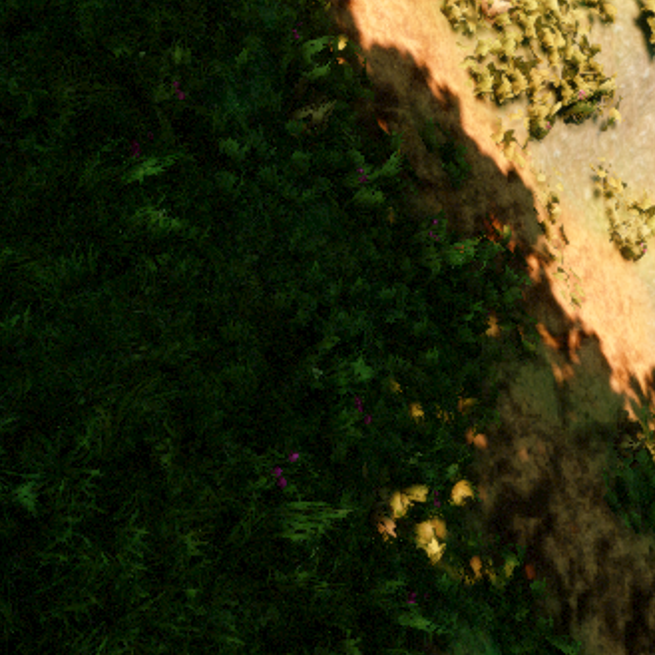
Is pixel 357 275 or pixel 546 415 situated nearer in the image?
pixel 357 275

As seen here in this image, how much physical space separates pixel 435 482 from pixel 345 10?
4767 millimetres

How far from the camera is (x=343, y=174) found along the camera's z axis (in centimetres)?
537

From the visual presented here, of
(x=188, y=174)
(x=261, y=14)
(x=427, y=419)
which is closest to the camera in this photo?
(x=188, y=174)

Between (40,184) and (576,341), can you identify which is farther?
(576,341)

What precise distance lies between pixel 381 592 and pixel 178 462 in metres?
1.68

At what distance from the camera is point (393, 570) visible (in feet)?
14.2

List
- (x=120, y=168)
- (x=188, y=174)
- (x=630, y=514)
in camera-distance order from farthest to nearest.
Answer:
(x=630, y=514) → (x=188, y=174) → (x=120, y=168)

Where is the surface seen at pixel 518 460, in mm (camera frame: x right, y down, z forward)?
(1790, 1262, 6560)

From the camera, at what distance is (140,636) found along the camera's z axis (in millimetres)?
2806

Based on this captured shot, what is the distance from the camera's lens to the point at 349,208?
5294 mm

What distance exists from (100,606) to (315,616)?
1304 millimetres

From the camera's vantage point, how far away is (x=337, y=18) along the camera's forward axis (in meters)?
6.39

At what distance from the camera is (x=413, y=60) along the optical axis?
7234mm

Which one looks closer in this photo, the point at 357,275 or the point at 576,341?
the point at 357,275

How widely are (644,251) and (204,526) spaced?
869 cm

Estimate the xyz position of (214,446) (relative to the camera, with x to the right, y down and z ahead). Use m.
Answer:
(-0.59, 0.60, 3.21)

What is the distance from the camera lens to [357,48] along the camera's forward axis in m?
6.49

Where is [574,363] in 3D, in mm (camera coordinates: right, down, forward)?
(2802, 384, 7910)

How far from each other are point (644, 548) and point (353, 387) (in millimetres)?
5171

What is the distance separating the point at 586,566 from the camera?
22.6ft

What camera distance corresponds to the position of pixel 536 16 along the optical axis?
8.68 meters

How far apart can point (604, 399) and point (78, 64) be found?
7106mm
